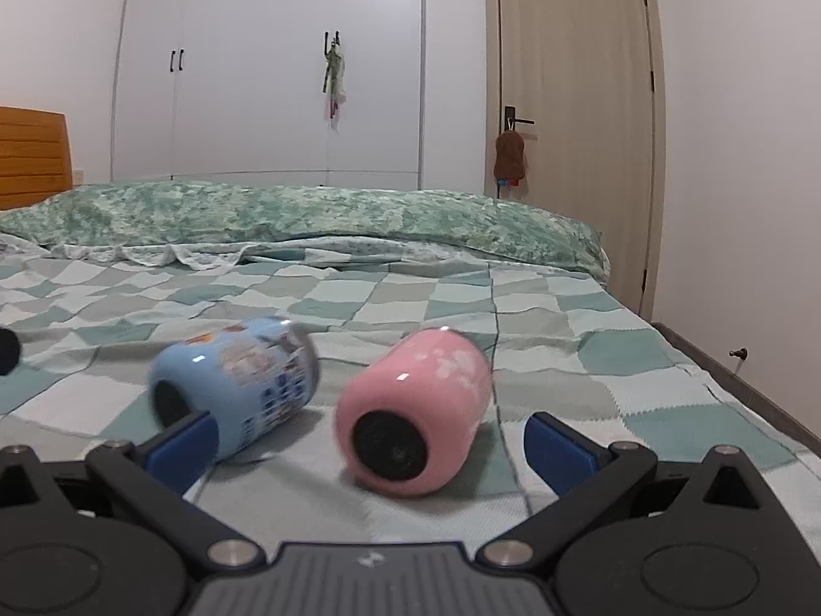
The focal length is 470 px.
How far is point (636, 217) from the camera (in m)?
2.068
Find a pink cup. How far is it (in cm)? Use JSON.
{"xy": [416, 411], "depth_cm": 24.6}
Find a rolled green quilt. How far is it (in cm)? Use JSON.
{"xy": [277, 215], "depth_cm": 105.9}
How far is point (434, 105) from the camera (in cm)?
206.6
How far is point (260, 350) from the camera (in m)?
0.308
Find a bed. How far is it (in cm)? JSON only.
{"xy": [593, 354], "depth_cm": 47.4}
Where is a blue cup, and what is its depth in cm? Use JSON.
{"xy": [239, 386], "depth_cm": 27.9}
